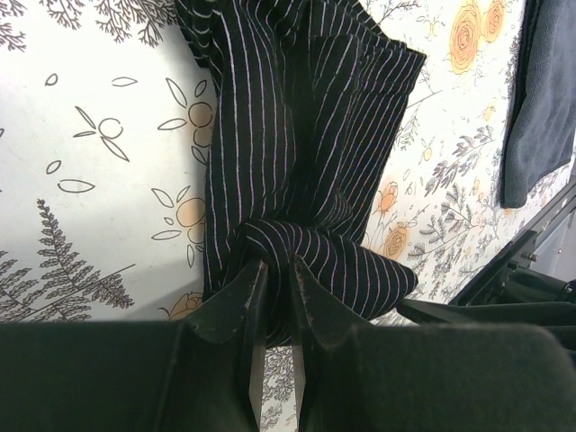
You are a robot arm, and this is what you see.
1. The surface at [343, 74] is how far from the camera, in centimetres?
The surface at [343, 74] sits about 12.5 centimetres away.
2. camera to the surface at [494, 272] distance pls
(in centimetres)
I'd estimate 39.7 centimetres.
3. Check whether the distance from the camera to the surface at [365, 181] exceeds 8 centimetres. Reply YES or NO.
YES.
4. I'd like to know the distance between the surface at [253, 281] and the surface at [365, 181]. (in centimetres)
About 8.9 centimetres apart.
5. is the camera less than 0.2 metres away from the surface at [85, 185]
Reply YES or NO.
YES.
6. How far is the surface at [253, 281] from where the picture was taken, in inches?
Roughly 4.3 inches.
